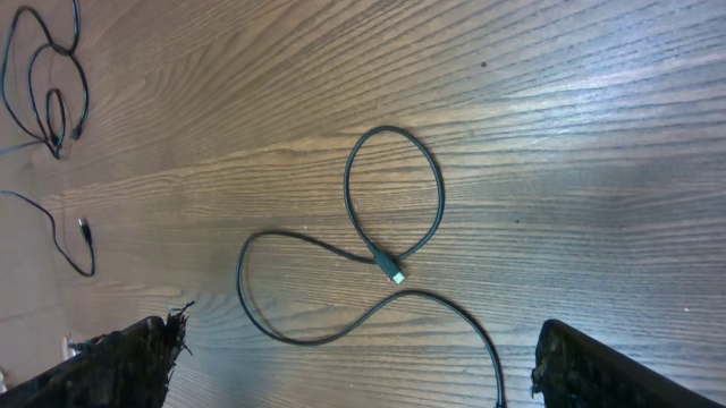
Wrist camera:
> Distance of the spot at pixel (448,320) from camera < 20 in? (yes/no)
yes
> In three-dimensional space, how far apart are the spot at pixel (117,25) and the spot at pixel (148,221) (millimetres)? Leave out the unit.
266
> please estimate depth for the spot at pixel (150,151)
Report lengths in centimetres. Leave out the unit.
49.1
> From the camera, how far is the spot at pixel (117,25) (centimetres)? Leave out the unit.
48.5
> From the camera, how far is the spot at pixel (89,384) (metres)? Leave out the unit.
0.065
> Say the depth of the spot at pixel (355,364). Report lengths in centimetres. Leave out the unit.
35.4
